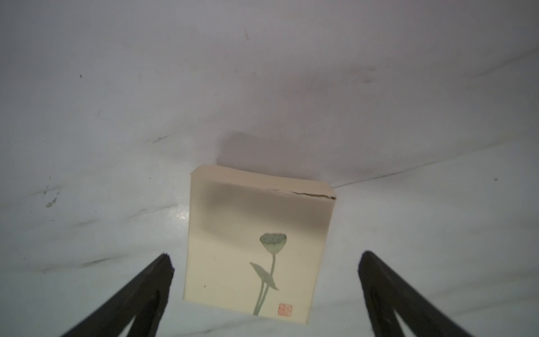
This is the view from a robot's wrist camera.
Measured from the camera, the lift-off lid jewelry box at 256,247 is 12 centimetres away.
